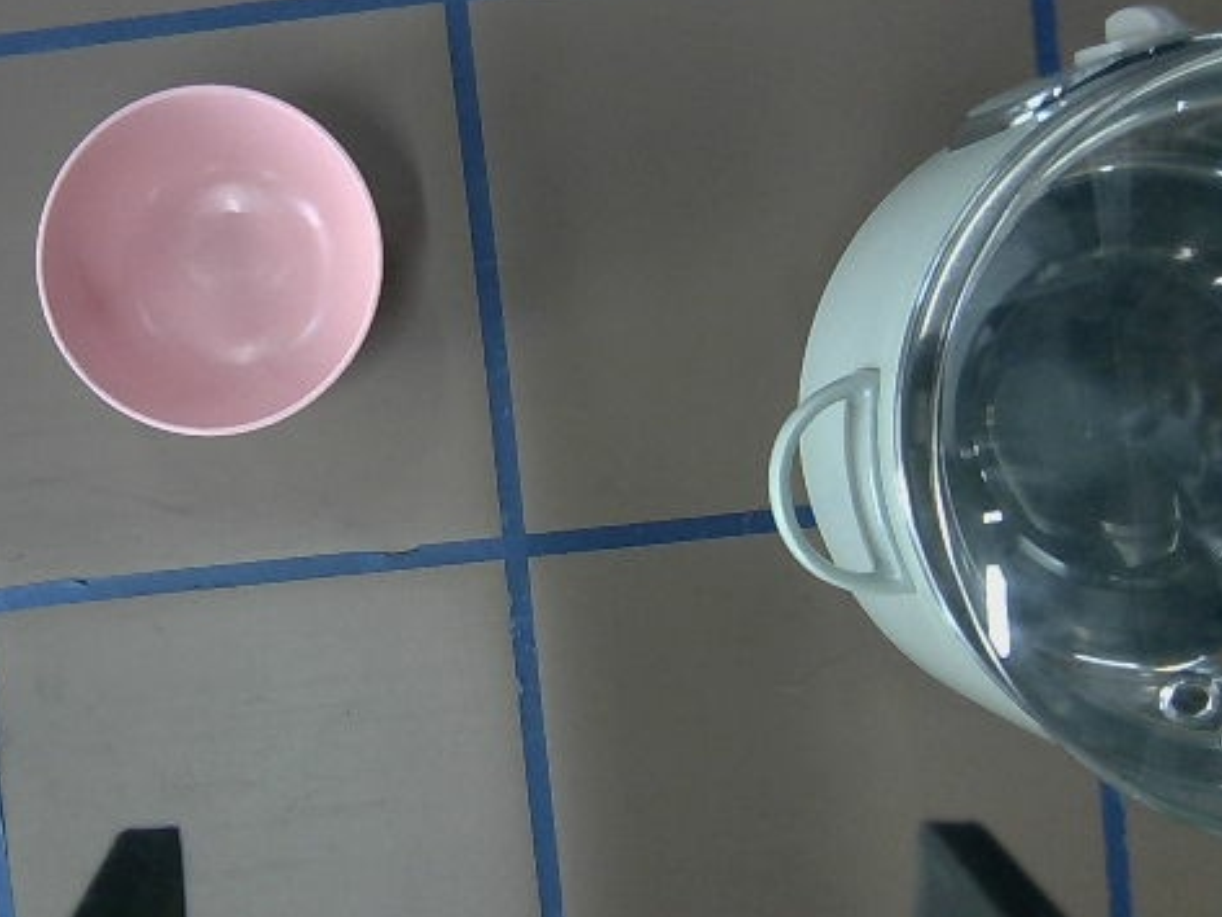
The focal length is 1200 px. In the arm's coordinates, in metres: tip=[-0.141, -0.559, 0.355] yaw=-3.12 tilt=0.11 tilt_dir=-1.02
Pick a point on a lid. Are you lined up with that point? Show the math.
Lid: at (1083, 426)
Where the gripper would land: (524, 546)
Offset right in the picture ≈ 0.211 m
Offset up in the picture ≈ 0.049 m
Picture right, in the arm's axes = (cos(yaw), sin(yaw)) = (cos(-3.12), sin(-3.12)) = (-1.000, -0.022)
Picture up, in the arm's axes = (-sin(yaw), cos(yaw)) = (0.022, -1.000)
Move = offset right × picture right + offset up × picture up = 0.211 × (-1.000, -0.022) + 0.049 × (0.022, -1.000) = (-0.210, -0.054) m
Target = tip + move = (-0.141, -0.559) + (-0.210, -0.054) = (-0.351, -0.613) m
Distance to move = √((-0.210)² + (-0.054)²) = 0.217 m
Lined up (within 0.02 m)? 0.217 ≥ 0.02, so no
